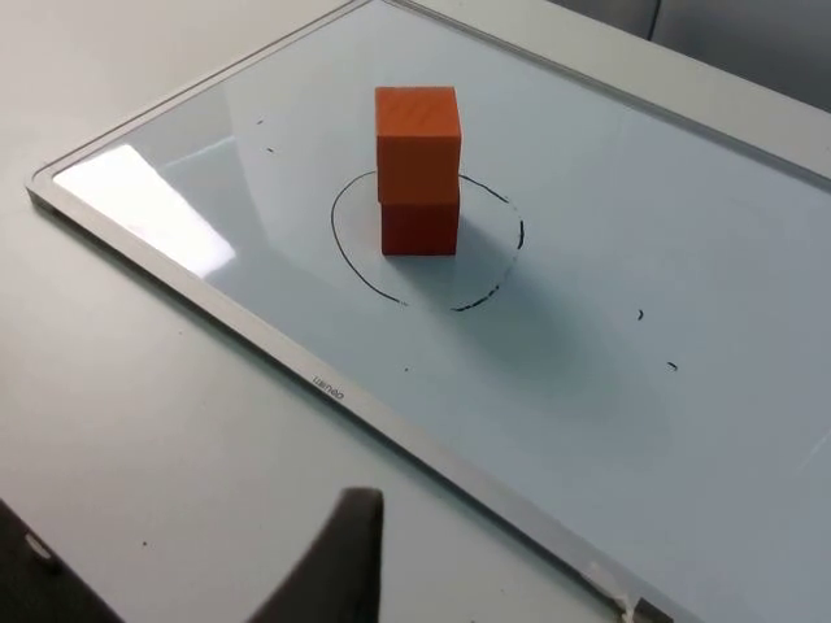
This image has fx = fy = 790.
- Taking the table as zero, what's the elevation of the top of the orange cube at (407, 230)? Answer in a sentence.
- Its top is 5.1 cm up.
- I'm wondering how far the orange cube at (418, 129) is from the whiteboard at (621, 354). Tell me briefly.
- About 18.3 cm.
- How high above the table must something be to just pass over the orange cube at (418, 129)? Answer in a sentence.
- Its top is 11.0 cm up.
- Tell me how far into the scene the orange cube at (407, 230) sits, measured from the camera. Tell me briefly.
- Somewhere near 51.2 cm.
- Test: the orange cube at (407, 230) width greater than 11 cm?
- no
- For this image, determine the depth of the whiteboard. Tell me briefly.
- Roughly 48.6 cm from the viewpoint.
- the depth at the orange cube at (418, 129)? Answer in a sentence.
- The orange cube at (418, 129) sits about 45.9 cm away.
